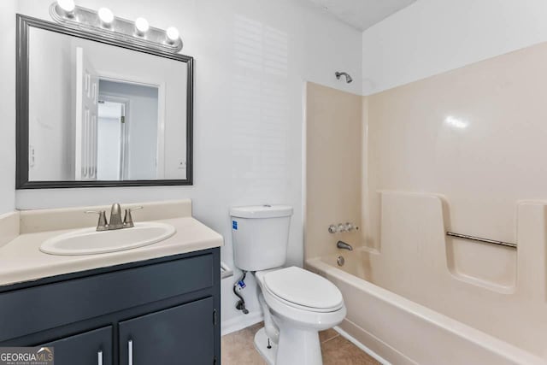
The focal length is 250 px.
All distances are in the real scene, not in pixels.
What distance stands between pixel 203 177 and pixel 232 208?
10.5 inches

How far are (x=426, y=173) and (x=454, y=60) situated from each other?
2.61ft

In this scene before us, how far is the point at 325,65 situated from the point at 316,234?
1.39 m

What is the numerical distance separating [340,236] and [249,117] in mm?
1246

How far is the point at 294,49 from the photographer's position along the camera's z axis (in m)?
1.89

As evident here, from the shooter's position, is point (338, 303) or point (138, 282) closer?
point (138, 282)

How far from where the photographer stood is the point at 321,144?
2033mm

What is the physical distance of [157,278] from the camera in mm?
891

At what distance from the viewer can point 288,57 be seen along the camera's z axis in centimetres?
186

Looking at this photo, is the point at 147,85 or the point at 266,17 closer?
the point at 147,85

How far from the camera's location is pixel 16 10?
110 cm

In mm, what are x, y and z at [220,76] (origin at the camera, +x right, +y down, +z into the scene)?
(-339, -672, 1587)

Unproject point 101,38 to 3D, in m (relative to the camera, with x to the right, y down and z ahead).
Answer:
(-0.86, -0.72, 1.25)

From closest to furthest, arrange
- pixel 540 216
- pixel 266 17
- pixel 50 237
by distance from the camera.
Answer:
pixel 50 237 → pixel 540 216 → pixel 266 17

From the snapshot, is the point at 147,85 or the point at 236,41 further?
the point at 236,41

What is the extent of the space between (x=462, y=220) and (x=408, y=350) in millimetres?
910

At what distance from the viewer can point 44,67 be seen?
1.15 m

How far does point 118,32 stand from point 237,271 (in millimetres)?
1530

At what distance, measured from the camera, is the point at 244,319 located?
5.64 feet

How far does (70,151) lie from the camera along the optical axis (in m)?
1.21

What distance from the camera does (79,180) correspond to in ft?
4.02

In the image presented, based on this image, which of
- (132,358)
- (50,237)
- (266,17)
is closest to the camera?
(132,358)

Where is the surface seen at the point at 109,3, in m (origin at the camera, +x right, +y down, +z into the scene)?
(-0.83, -0.91, 1.27)
